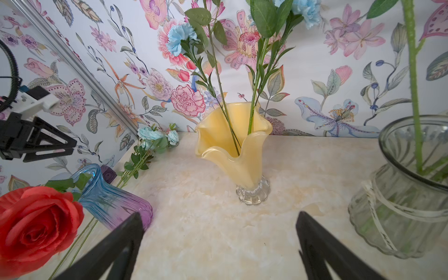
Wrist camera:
Moving the red rose at x=41, y=215 and the yellow vase at x=241, y=174 only sideways so that one eclipses the other as seen from the camera, which gets eclipsed, the yellow vase at x=241, y=174 or the red rose at x=41, y=215? Format: JSON
Answer: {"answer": "the yellow vase"}
Would a student be correct in claiming the camera is closer to the red rose at x=41, y=215 than to the yellow vase at x=241, y=174? Format: JSON
Answer: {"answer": "yes"}
Which is nearer the left edge of the frame, the red rose at x=41, y=215 or the yellow vase at x=241, y=174? Format: JSON
Answer: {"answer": "the red rose"}
Which direction should the blue flower at x=182, y=31 be nudged, left or right, to bring it sideways toward the red rose at x=41, y=215 in the picture? Format: JSON
Answer: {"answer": "left"}
